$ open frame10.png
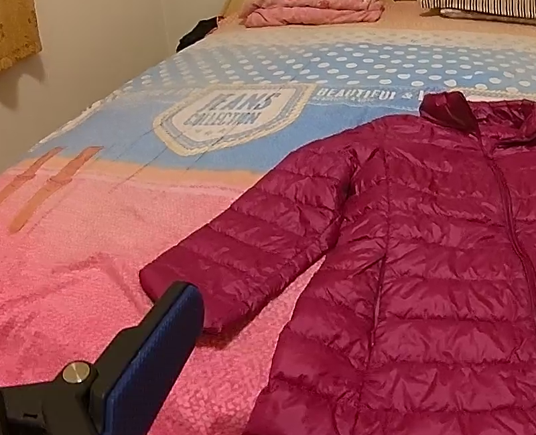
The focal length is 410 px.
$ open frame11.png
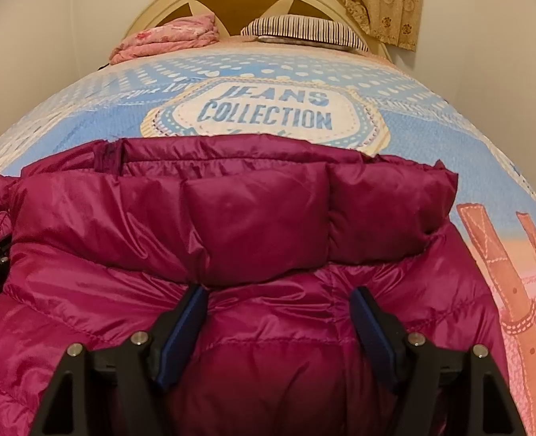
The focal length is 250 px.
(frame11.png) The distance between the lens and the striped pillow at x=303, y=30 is 94 centimetres.
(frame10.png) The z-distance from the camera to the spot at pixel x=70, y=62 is 172 centimetres.
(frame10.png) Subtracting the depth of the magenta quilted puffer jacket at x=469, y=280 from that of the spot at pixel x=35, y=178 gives 36 centimetres.
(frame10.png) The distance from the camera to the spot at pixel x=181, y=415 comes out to 32 centimetres.
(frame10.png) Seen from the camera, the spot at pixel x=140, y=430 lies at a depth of 8 centimetres.
